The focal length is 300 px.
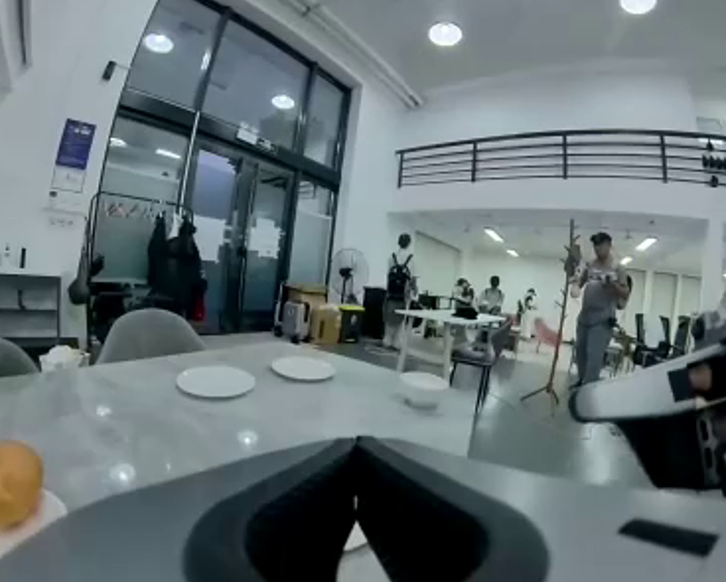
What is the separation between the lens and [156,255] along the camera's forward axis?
2410 millimetres

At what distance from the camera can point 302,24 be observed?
3.571 m

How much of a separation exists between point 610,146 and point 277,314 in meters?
5.594

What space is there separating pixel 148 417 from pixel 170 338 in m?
0.624

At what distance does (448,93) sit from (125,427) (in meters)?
6.769

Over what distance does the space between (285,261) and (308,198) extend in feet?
3.793

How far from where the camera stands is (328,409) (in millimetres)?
514

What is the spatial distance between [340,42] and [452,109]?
246.0 centimetres

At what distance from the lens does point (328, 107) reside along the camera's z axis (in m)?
4.800

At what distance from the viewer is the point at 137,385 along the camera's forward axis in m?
0.452

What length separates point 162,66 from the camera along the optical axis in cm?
255.2

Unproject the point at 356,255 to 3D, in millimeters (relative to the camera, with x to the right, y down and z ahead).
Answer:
(-115, -606, 5017)

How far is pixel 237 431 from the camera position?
0.391m

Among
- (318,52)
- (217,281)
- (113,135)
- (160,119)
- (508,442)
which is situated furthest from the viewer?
(318,52)

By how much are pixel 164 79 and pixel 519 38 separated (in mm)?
5100

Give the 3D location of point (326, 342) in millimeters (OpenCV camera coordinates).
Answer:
(-501, 709, 4034)

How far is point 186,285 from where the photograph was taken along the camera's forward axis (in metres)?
2.364

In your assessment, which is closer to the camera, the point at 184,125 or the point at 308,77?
the point at 184,125

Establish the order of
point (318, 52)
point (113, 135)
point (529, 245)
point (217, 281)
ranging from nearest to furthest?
1. point (113, 135)
2. point (217, 281)
3. point (318, 52)
4. point (529, 245)

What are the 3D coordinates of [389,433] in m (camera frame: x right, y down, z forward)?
(0.044, 0.230, 0.453)

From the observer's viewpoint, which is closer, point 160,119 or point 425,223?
point 160,119

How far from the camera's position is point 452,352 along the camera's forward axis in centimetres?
251.0
